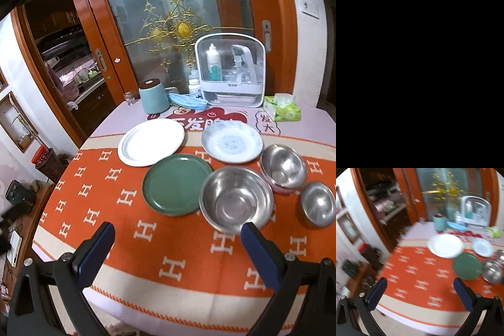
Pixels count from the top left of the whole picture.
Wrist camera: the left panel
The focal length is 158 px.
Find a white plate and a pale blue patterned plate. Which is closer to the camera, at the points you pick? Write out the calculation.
White plate: pixel (151, 142), depth ≈ 51.0 cm
Pale blue patterned plate: pixel (231, 142), depth ≈ 44.0 cm
Comparison: 44.0 < 51.0
Closer to the camera: pale blue patterned plate
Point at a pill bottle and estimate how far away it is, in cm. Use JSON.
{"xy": [194, 88], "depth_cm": 57.3}
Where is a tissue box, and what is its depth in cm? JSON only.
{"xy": [283, 109], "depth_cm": 43.3}
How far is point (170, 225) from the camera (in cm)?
33.8
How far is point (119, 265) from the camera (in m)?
0.298
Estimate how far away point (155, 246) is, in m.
0.315
